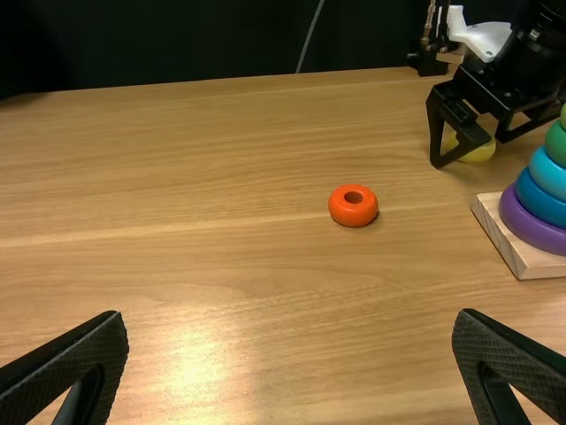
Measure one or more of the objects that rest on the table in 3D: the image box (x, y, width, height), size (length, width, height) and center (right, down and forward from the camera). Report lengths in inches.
- orange toy ring: [328, 184, 51, 43], [1.5, 1.5, 0.8], [2.4, -0.1, 12.0] in

